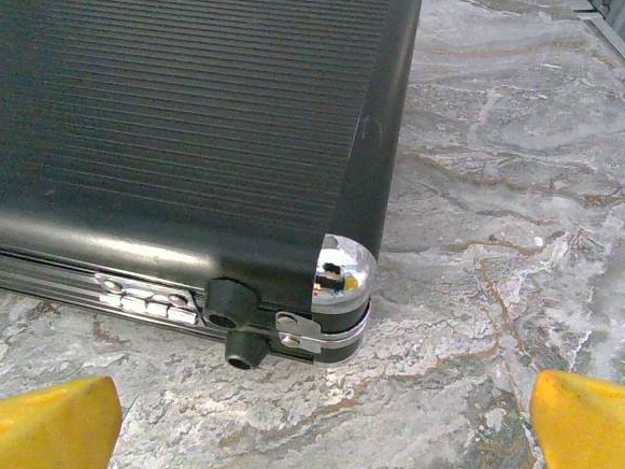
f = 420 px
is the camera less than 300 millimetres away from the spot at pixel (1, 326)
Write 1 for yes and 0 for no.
1

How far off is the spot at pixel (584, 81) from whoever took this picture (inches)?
10.6 inches

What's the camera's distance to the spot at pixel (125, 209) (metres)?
0.113 metres

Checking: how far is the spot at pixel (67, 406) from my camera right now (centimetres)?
7.8 centimetres

